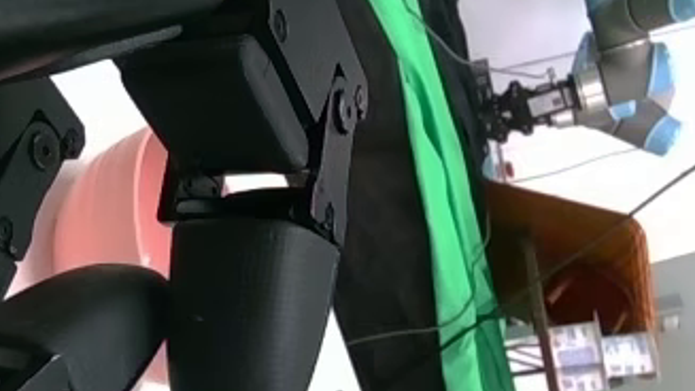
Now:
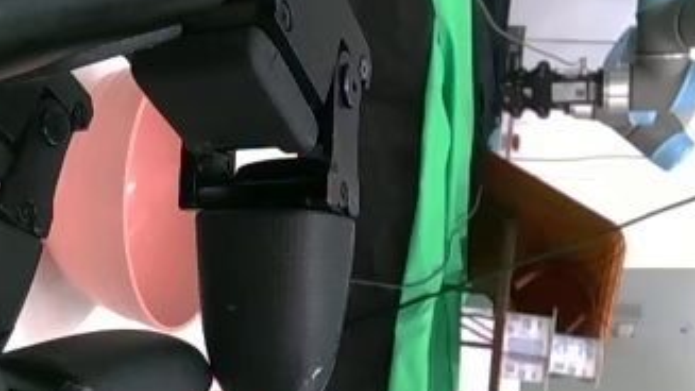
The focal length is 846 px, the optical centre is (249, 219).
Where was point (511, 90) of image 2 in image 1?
[490, 117]
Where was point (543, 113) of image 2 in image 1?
[527, 131]
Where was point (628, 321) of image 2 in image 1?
[671, 313]
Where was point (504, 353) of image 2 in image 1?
[558, 371]
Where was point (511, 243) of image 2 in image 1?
[532, 260]
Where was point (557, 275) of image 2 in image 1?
[587, 278]
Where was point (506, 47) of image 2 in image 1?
[474, 80]
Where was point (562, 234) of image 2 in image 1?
[579, 239]
